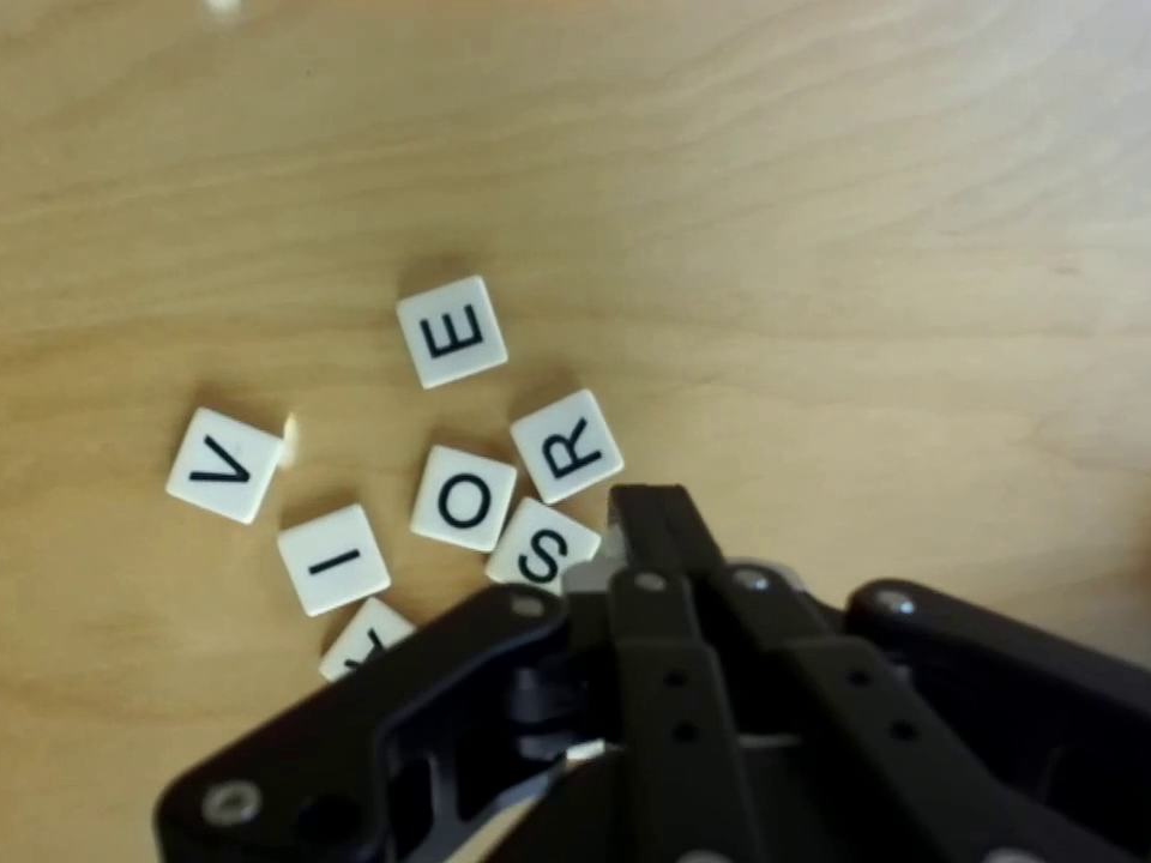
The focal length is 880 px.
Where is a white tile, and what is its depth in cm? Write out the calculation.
Position in the image: (450, 327)
Edge pixels: (437, 287), (466, 376)
Size in pixels = sqrt((466 - 437)**2 + (376 - 287)**2) = 94 px
True size ~ 1.9 cm
Depth = focal length * true size / size in pixels = 880 * 1.9 / 94 = 17.8 cm
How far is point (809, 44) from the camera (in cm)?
18.3
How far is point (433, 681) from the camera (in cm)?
10.4
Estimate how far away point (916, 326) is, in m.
0.19
